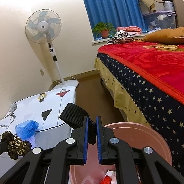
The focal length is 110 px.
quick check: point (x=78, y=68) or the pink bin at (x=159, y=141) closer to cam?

The pink bin at (x=159, y=141) sits closer.

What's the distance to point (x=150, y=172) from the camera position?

The depth is 1.7 inches.

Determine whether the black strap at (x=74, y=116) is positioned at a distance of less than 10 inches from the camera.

yes

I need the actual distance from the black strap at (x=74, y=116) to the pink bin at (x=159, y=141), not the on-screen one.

Straight line: 9.3 inches.

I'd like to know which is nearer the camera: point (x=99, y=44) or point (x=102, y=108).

Going with point (x=102, y=108).

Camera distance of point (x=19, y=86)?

The depth is 30.3 inches.

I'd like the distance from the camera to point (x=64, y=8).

I'd say 46.5 inches.

